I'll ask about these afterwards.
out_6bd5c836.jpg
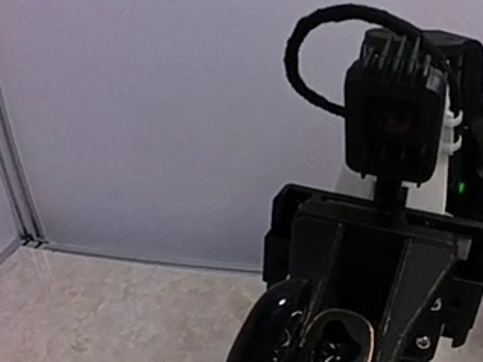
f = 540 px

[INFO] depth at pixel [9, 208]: 872 mm.
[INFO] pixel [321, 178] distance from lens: 695 mm.
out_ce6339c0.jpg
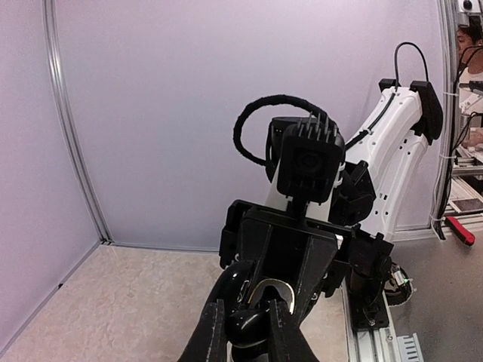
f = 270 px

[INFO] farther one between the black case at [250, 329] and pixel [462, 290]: Pixel [462, 290].
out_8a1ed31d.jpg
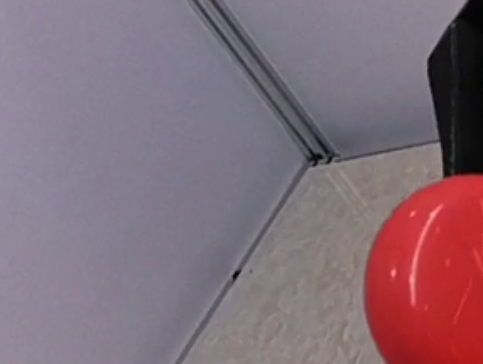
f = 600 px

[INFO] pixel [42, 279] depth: 661 mm.
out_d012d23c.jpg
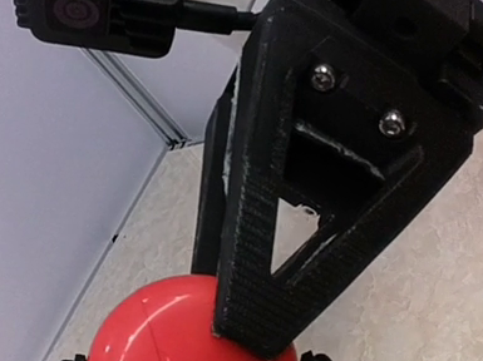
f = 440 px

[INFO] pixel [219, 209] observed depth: 126 mm.
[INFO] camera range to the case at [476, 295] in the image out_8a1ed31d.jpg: 106 mm.
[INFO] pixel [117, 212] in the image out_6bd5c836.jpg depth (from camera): 834 mm.
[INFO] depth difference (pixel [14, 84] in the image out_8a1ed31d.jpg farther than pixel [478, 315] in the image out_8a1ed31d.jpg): 563 mm.
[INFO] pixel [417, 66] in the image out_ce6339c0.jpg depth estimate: 468 mm.
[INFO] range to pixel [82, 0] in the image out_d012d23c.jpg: 119 mm.
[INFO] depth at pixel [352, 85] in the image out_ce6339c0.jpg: 520 mm.
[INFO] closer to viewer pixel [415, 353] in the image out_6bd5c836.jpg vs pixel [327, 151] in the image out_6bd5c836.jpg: Pixel [415, 353] in the image out_6bd5c836.jpg.
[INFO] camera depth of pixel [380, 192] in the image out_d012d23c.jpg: 102 mm.
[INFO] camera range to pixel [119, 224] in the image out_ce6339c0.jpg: 805 mm.
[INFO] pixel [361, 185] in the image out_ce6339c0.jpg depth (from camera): 296 mm.
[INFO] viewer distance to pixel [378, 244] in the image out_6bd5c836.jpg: 210 mm.
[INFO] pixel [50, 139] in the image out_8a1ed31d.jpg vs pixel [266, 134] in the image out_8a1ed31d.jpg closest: Pixel [50, 139] in the image out_8a1ed31d.jpg.
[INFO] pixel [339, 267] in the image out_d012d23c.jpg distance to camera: 94 mm.
